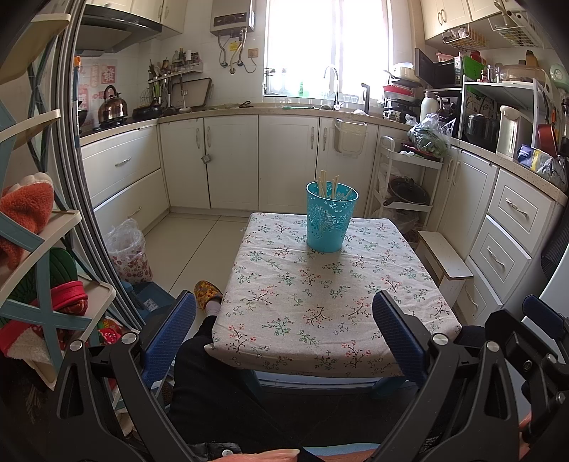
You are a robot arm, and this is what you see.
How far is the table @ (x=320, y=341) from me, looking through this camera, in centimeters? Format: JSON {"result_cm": 33.8}
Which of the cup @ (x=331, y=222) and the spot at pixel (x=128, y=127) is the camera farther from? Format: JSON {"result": "spot at pixel (x=128, y=127)"}
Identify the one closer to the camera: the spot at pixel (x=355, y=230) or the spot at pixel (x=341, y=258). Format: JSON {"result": "spot at pixel (x=341, y=258)"}
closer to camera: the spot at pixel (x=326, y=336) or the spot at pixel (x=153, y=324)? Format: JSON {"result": "spot at pixel (x=153, y=324)"}
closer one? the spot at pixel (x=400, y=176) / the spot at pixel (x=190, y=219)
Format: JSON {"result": "spot at pixel (x=400, y=176)"}
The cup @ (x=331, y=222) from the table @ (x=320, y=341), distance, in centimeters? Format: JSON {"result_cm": 27.8}
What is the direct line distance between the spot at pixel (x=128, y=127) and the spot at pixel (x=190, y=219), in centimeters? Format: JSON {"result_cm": 82.1}
